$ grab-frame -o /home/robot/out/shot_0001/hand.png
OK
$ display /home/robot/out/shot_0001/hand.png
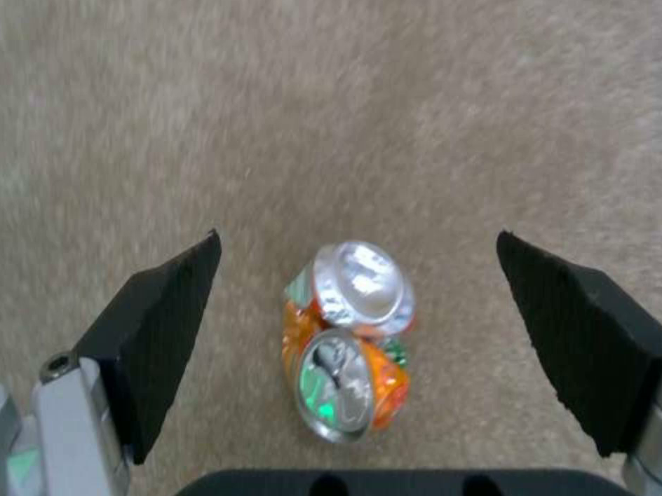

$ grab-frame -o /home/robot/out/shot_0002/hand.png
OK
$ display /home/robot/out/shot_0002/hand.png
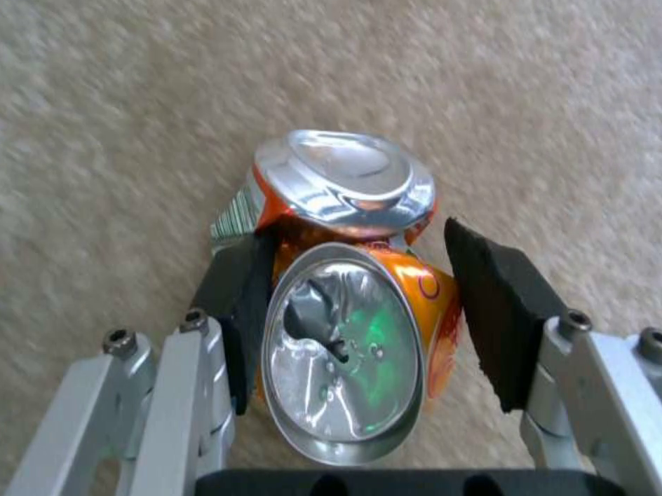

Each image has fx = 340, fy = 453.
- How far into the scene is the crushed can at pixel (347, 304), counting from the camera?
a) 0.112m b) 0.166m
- a)
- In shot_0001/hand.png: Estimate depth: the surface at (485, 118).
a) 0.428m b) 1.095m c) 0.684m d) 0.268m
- d)
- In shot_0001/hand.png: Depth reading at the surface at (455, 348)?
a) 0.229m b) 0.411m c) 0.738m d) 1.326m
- a)
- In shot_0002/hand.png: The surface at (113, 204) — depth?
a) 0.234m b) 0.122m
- b)
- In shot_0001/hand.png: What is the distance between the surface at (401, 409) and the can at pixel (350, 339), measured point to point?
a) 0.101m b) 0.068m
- b)
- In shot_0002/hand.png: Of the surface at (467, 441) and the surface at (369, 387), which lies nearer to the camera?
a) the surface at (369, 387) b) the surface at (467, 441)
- a)
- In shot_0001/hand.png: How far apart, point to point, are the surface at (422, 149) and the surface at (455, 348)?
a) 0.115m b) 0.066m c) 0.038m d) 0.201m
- a)
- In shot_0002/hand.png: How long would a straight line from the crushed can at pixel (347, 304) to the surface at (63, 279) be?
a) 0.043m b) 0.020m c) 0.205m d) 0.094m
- d)
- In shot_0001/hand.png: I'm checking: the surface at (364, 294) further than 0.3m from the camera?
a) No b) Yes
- a)
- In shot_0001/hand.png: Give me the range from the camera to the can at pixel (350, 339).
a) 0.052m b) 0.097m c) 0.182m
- c)
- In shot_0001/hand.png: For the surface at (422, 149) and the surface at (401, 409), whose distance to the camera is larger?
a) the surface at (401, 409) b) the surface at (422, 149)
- b)
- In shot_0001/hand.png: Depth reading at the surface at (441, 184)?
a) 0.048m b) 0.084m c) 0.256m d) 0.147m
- c)
